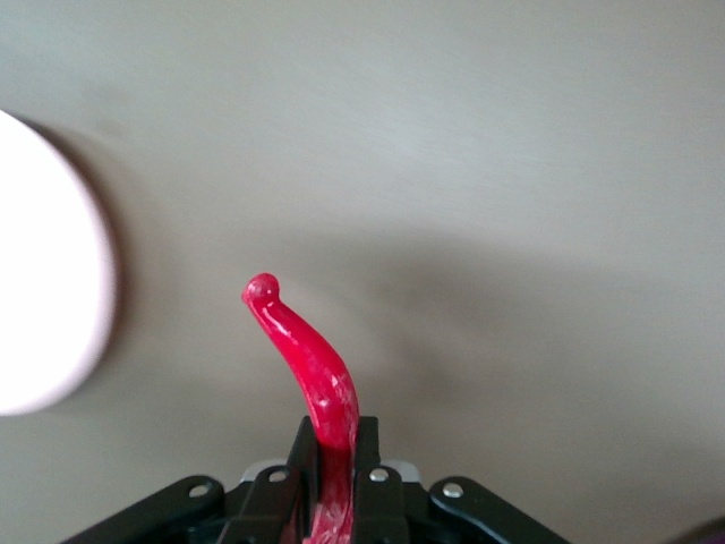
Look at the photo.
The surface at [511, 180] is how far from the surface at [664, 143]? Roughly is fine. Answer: ~3 inches
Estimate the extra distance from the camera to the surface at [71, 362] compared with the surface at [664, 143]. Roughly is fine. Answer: Looks like 2 inches.
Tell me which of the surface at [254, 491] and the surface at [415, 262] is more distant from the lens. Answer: The surface at [415, 262] is the more distant one.
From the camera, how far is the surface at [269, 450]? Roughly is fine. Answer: The surface at [269, 450] sits about 11 inches away.
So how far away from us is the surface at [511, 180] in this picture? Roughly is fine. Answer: Maybe 9 inches.
